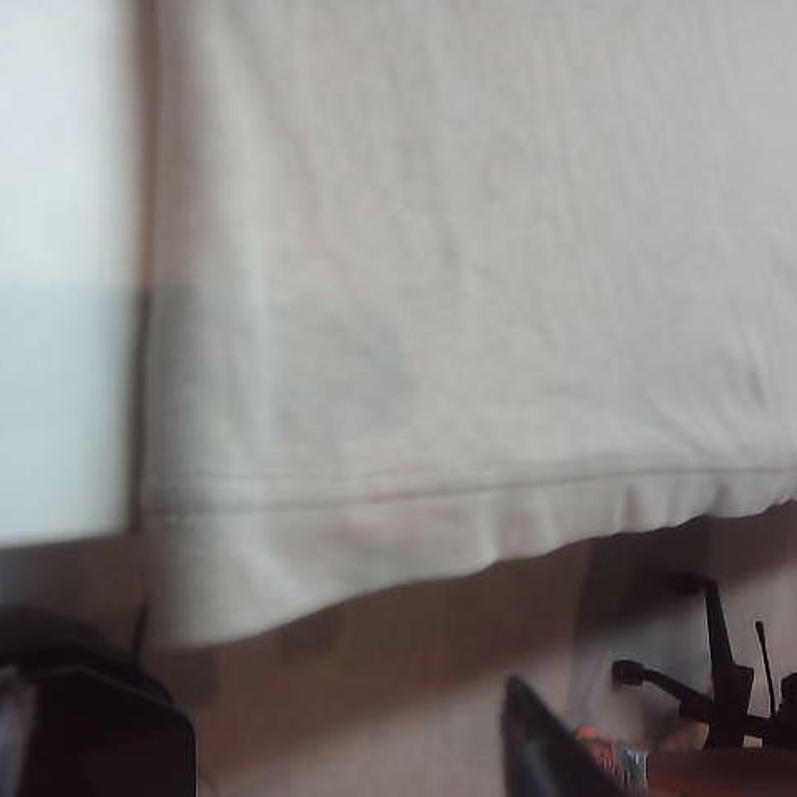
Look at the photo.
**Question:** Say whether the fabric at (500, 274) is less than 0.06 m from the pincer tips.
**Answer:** no

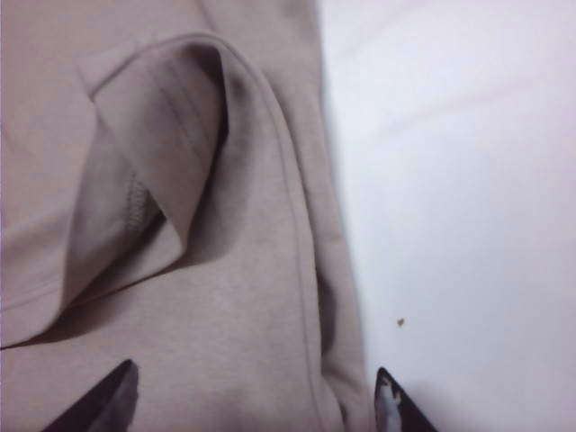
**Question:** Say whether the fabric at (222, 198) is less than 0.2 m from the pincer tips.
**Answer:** yes

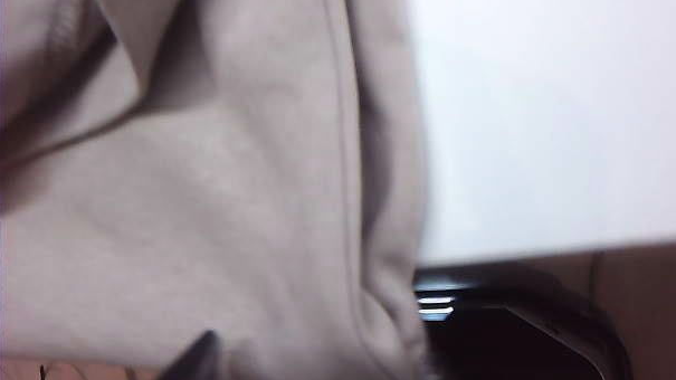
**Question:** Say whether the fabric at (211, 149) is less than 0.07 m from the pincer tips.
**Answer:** yes

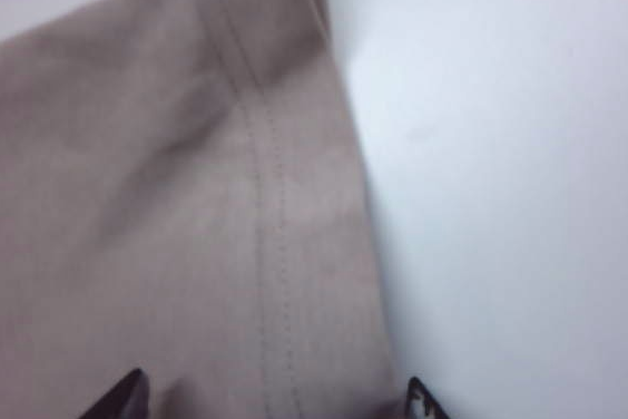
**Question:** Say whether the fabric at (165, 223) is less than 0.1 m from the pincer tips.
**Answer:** yes

